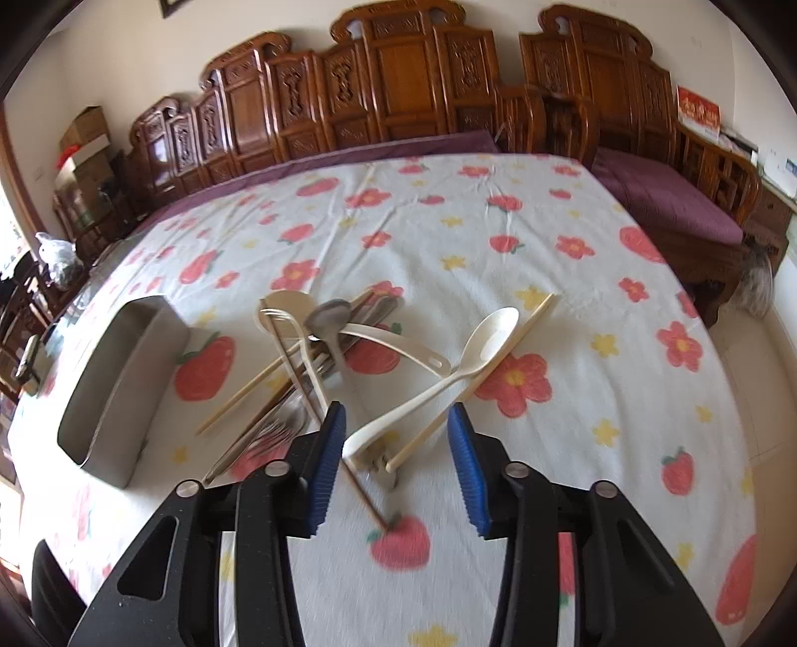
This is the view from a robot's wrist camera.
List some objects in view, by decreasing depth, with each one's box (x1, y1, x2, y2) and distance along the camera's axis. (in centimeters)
1. purple seat cushion: [138, 130, 500, 230]; 84.6 cm
2. white plastic spoon: [255, 290, 317, 339]; 26.0 cm
3. beige ladle: [256, 290, 451, 379]; 25.9 cm
4. metal spoon: [304, 300, 397, 491]; 23.6 cm
5. white plastic spoon: [342, 308, 520, 464]; 22.2 cm
6. white plastic spoon: [341, 323, 452, 378]; 21.0 cm
7. metal spoon: [203, 392, 308, 485]; 20.8 cm
8. wooden chopstick: [385, 293, 555, 473]; 17.5 cm

